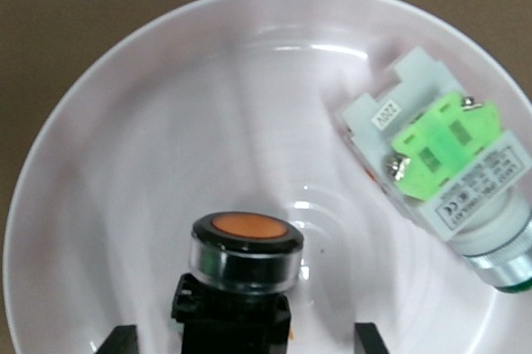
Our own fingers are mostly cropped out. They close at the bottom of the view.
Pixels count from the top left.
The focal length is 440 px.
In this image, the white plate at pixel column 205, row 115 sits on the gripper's left.
